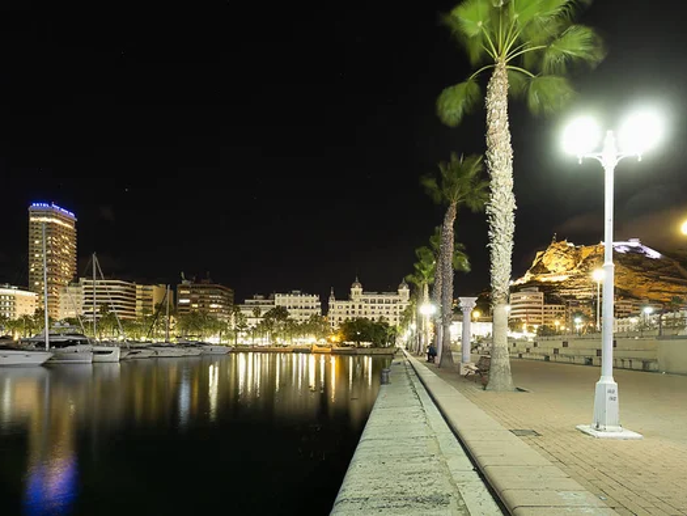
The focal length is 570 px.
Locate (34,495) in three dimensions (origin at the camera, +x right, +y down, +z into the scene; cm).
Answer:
(-674, 519, 1265)

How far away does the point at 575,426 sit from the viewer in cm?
1019

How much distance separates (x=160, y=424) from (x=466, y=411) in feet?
46.2

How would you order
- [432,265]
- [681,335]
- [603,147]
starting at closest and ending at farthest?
[603,147] < [681,335] < [432,265]

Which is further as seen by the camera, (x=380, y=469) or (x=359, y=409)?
(x=359, y=409)

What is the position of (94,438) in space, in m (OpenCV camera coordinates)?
(-8.31, 6.02, 19.30)

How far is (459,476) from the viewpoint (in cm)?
735

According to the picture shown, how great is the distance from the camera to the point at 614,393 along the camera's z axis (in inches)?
368

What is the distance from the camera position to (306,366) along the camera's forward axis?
68.5m

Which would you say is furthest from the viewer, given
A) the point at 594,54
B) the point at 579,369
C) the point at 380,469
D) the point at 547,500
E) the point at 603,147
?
the point at 579,369

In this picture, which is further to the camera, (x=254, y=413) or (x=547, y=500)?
(x=254, y=413)

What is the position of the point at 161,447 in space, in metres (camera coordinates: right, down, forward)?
(-5.54, 5.77, 17.52)

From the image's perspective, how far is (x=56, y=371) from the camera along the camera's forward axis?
189 feet

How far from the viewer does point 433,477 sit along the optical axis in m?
7.38

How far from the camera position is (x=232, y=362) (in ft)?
264

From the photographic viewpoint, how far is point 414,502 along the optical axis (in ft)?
21.3

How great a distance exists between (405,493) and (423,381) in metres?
15.1

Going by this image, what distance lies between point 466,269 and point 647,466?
3743cm

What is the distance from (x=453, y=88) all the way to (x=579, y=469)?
14087 mm

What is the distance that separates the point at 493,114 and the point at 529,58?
2365mm

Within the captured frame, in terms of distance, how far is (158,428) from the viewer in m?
20.9

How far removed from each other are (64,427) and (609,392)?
19.5m

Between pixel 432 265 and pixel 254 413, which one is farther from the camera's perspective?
pixel 432 265
